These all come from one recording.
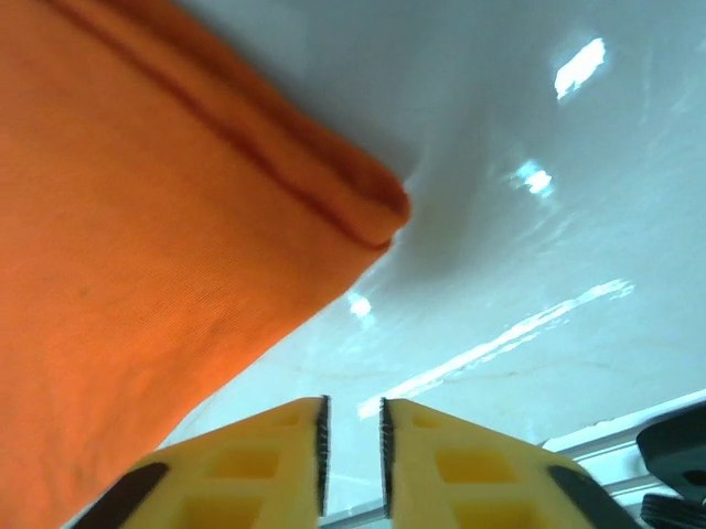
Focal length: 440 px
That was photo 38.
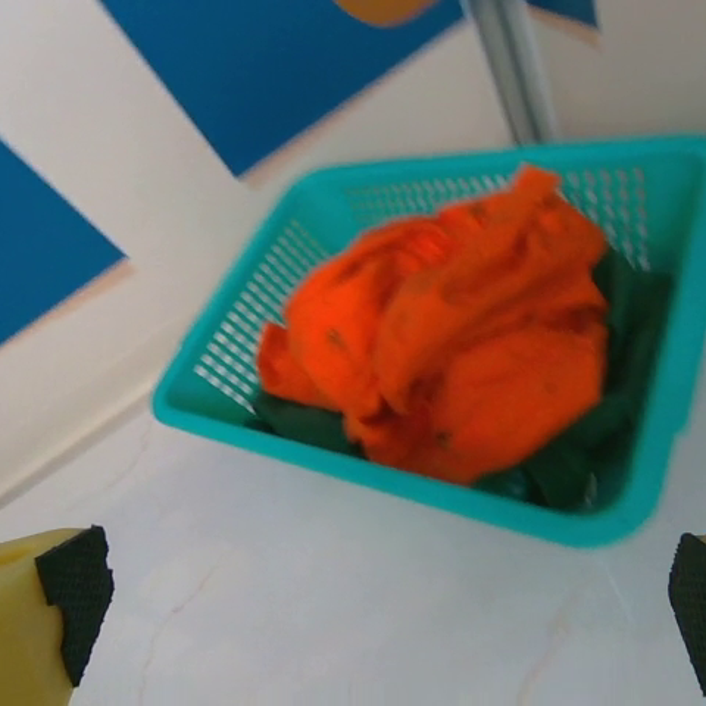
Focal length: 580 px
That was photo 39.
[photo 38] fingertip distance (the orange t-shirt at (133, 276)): 2.8 inches.
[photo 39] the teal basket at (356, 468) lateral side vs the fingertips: Left.
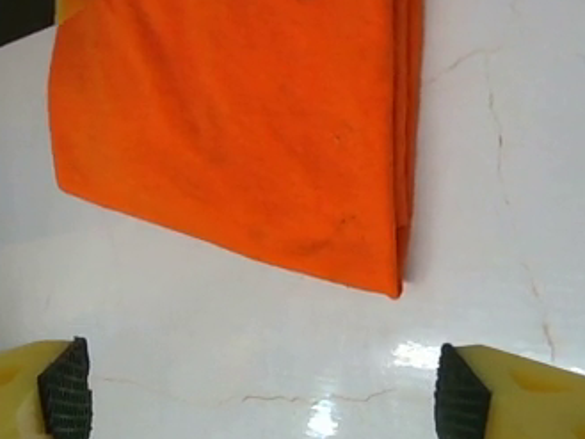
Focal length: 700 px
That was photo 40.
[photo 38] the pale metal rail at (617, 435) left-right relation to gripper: Right.
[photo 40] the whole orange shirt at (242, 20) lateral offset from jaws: Left by 0.4 inches.
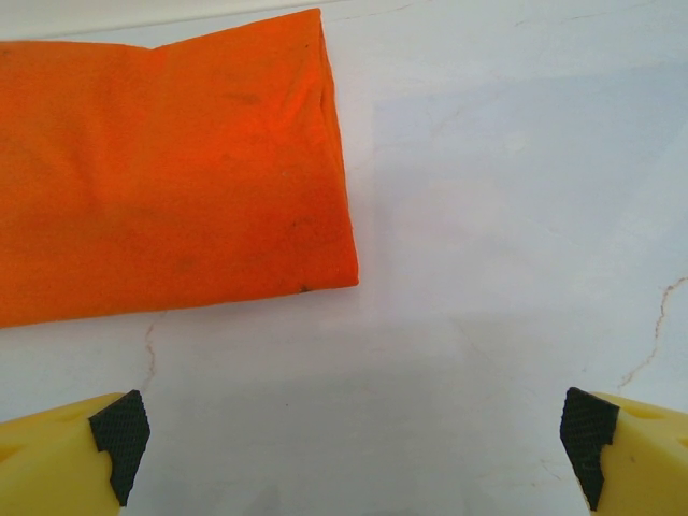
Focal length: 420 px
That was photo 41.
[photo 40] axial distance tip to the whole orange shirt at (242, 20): 9.8 inches.
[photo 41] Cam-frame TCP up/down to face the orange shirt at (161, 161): Up.
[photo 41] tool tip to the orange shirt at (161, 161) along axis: 5.8 inches.
